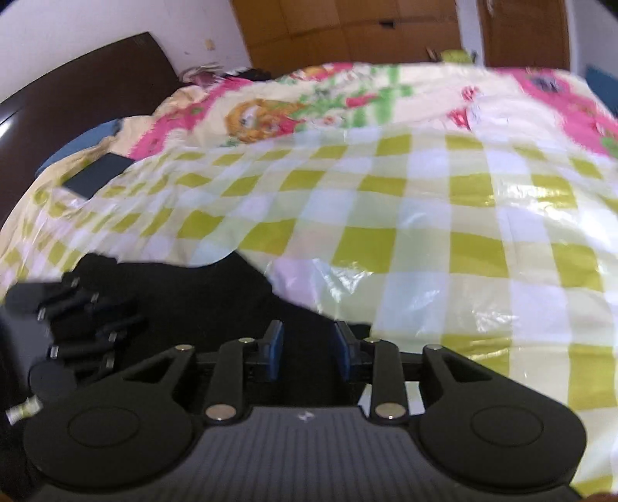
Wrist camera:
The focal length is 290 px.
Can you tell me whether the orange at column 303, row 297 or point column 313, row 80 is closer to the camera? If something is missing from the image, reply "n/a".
n/a

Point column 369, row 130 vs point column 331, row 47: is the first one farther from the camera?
No

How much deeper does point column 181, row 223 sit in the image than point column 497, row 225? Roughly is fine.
135 millimeters

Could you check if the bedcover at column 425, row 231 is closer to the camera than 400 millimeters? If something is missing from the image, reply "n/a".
Yes

